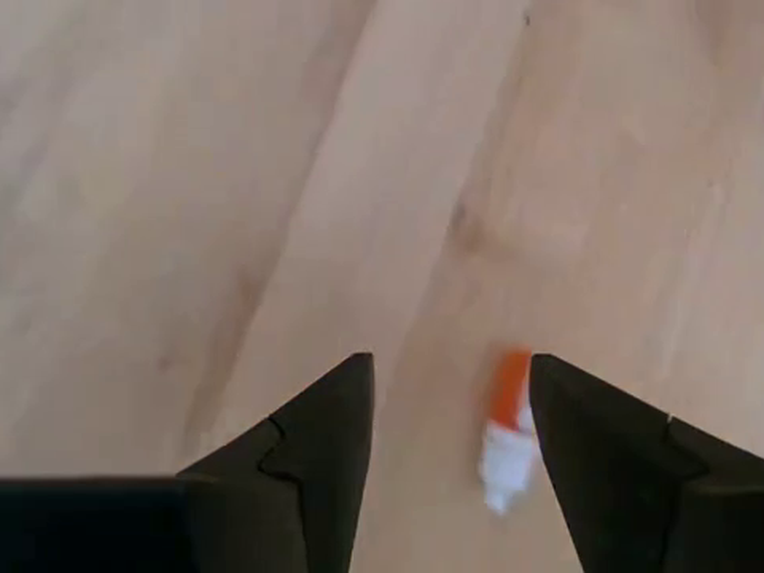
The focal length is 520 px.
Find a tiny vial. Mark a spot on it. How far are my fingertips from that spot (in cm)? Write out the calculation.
Where the fingertips would meet: at (456, 381), depth ≈ 11.0 cm
Tiny vial: at (505, 433), depth ≈ 16.1 cm
Forward = object depth − fingertip depth = 16.1 − 11.0 = 5.1 cm
Right of the fingertips ≈ 2.0 cm
Down from the fingertips ≈ 2.6 cm
Straight-line distance = √(forward² + right² + down²) = √(5.1² + 2.0² + 2.6²) = 6.1 cm
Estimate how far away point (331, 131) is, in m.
0.156
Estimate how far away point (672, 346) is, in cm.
18.9
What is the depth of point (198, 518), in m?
0.036
